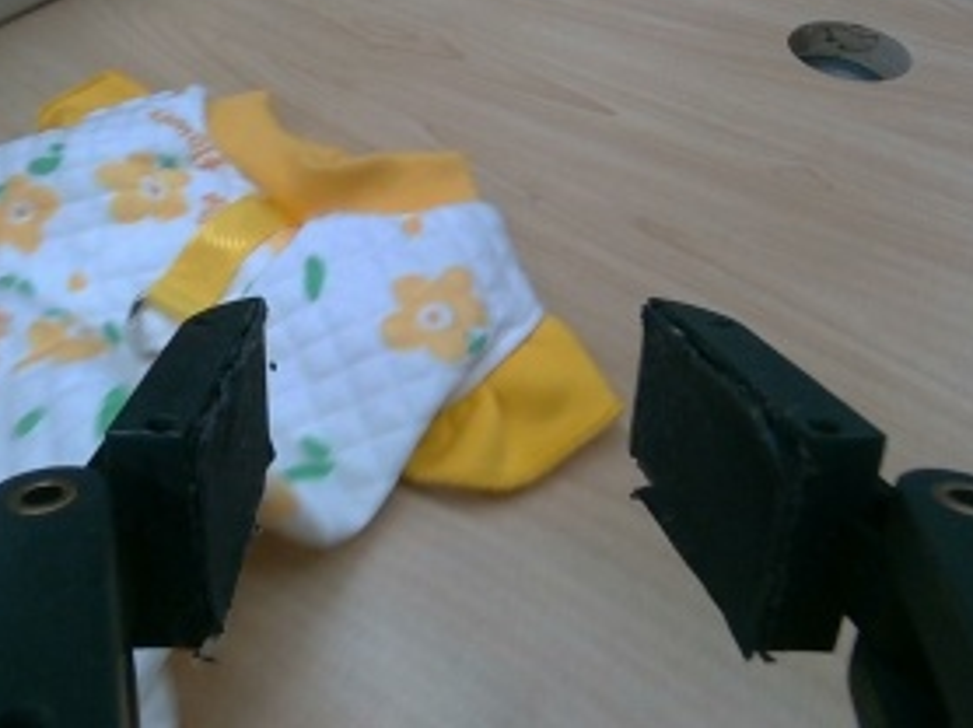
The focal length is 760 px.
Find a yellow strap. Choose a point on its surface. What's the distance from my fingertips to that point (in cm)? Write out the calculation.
Where the fingertips would meet: at (446, 366), depth ~ 11.2 cm
Yellow strap: at (190, 288), depth ~ 22.2 cm
Ahead = object depth - fingertip depth = 22.2 - 11.2 = 11.0 cm
Right of the fingertips ~ -6.6 cm
Down from the fingertips ~ -1.4 cm
Distance = sqrt(ahead**2 + right**2 + down**2) = sqrt(11.0**2 + (-6.6)**2 + (-1.4)**2) = 12.9 cm
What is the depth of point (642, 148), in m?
0.28
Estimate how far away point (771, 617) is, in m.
0.07
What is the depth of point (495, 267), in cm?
21.6
